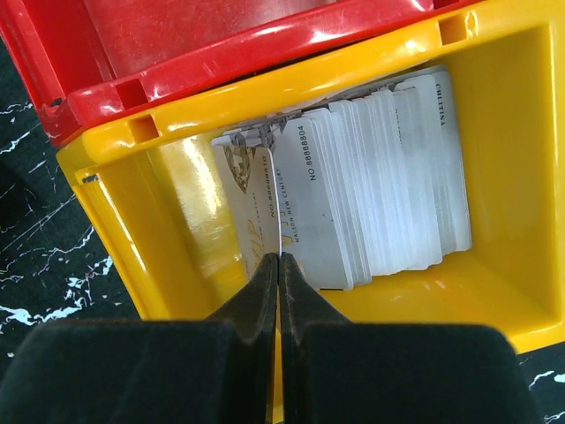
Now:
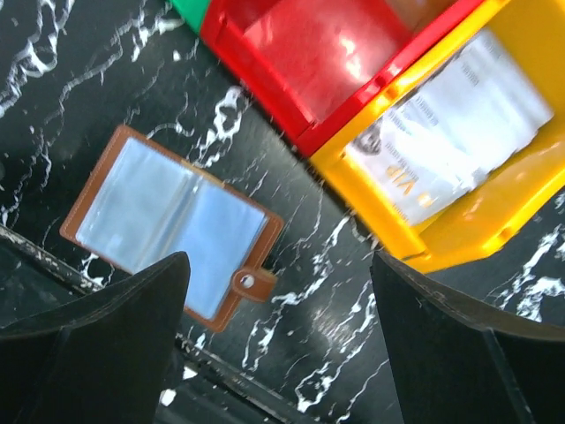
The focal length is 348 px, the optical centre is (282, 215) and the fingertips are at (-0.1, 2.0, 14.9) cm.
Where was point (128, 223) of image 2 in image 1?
out of view
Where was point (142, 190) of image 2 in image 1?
out of view
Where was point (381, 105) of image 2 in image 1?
[115, 144]
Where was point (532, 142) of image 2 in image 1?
[429, 269]
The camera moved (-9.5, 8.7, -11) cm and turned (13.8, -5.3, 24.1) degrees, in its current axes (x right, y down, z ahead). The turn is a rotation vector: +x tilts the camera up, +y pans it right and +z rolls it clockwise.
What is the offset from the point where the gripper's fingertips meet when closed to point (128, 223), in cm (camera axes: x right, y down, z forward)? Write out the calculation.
Same point in image 1: out of view, so can't triangulate
Depth by eye ≈ 27.8 cm
Right of the camera ≈ -12.5 cm
Down from the camera ≈ 0.6 cm
Offset = (right, down, depth) - fingertips = (-12.5, 0.6, 27.8) - (-0.1, 2.0, 14.9) = (-12.4, -1.4, 12.9) cm
Is that point where the fingertips would close? no
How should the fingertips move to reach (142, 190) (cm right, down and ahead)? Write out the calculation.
Same point in image 1: out of view, so can't triangulate
Depth by eye ≈ 27.7 cm
Right of the camera ≈ -11.3 cm
Down from the camera ≈ -2.0 cm
Offset = (right, down, depth) - fingertips = (-11.3, -2.0, 27.7) - (-0.1, 2.0, 14.9) = (-11.2, -4.0, 12.8) cm
Is that point where the fingertips would close? no
